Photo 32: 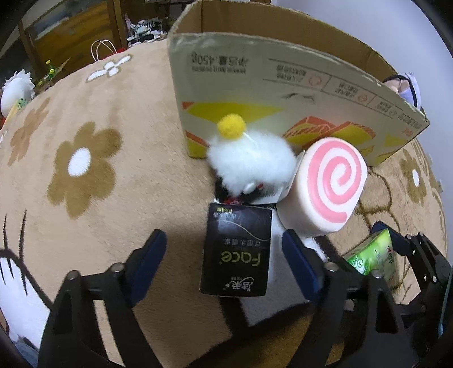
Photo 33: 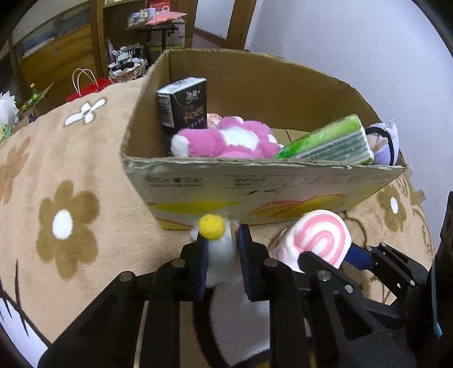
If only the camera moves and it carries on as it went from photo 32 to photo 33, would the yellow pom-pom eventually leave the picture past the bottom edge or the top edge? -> The bottom edge
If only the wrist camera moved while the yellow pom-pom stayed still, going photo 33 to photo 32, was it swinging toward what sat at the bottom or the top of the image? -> The bottom
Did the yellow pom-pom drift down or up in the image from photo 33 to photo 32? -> Up
